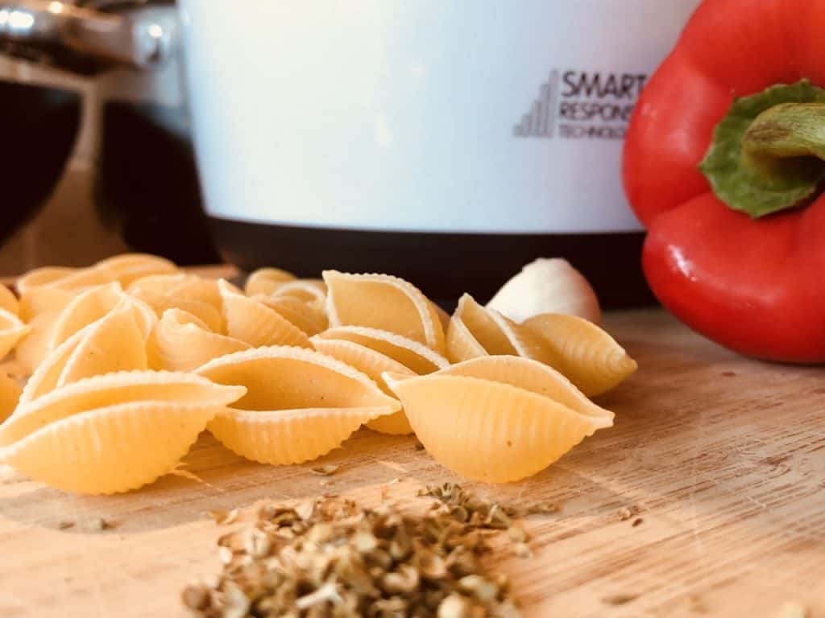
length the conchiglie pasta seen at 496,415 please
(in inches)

1.4 inches

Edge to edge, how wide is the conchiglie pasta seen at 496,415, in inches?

0.8 inches

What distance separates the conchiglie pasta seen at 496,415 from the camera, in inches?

9.1 inches

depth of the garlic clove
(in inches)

11.7 inches

